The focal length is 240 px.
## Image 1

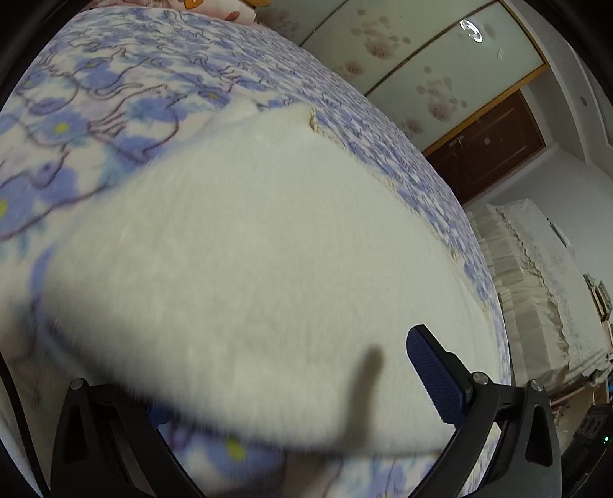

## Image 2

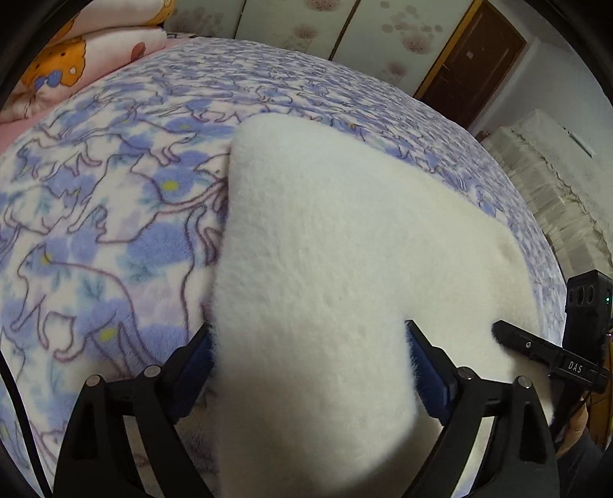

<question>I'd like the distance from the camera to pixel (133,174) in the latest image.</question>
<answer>Roughly 156 millimeters from the viewpoint.</answer>
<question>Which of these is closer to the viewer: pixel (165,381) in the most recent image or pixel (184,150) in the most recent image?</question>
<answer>That's pixel (165,381) in the most recent image.</answer>
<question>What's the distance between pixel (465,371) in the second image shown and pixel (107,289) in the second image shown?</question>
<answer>It comes to 190 millimeters.</answer>
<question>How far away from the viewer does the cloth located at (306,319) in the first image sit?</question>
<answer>The depth is 111 millimeters.</answer>
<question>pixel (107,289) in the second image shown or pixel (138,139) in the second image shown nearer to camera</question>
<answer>Pixel (107,289) in the second image shown is closer to the camera.</answer>
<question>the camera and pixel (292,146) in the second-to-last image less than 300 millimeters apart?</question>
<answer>yes</answer>
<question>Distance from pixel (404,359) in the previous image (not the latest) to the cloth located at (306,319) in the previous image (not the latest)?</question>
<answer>~79 millimeters</answer>
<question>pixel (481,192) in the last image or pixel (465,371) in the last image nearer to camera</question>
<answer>Pixel (465,371) in the last image is nearer the lens.</answer>
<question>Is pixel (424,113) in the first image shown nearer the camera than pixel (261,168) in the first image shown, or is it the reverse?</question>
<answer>Going with pixel (261,168) in the first image shown.</answer>
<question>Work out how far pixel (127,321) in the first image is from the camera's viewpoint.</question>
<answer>62 millimeters.</answer>
